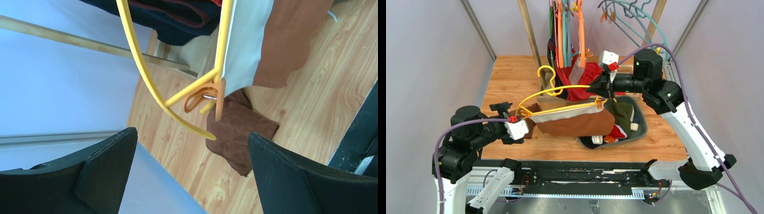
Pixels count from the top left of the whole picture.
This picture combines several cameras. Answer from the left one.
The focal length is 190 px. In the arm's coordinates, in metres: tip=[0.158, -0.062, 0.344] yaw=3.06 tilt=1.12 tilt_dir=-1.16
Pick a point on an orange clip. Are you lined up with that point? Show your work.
Orange clip: pixel (218, 96)
Spot straight below the gripper: (306, 125)
Error right in the image ≈ 0.000 m
Error up in the image ≈ 0.031 m
Image right, in the arm's axes = (cos(yaw), sin(yaw)) = (cos(3.06), sin(3.06)) = (-0.997, 0.082)
Image up, in the arm's axes = (-sin(yaw), cos(yaw)) = (-0.082, -0.997)
Move = error right × image right + error up × image up = 0.000 × (-0.997, 0.082) + 0.031 × (-0.082, -0.997) = (-0.003, -0.031) m
New position = tip + move = (0.158, -0.062) + (-0.003, -0.031) = (0.155, -0.093) m
Distance to move = √((-0.003)² + (-0.031)²) = 0.031 m
Lined up (within 0.02 m)? 0.031 ≥ 0.02, so no
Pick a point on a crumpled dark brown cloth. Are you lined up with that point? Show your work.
Crumpled dark brown cloth: pixel (236, 129)
Spot straight below the gripper: (306, 125)
Error right in the image ≈ -0.131 m
Error up in the image ≈ -0.015 m
Image right, in the arm's axes = (cos(yaw), sin(yaw)) = (cos(3.06), sin(3.06)) = (-0.997, 0.082)
Image up, in the arm's axes = (-sin(yaw), cos(yaw)) = (-0.082, -0.997)
Move = error right × image right + error up × image up = -0.131 × (-0.997, 0.082) + (-0.015) × (-0.082, -0.997) = (0.132, 0.004) m
New position = tip + move = (0.158, -0.062) + (0.132, 0.004) = (0.290, -0.058) m
Distance to move = √(0.132² + 0.004²) = 0.132 m
Lined up (within 0.02 m)? 0.132 ≥ 0.02, so no
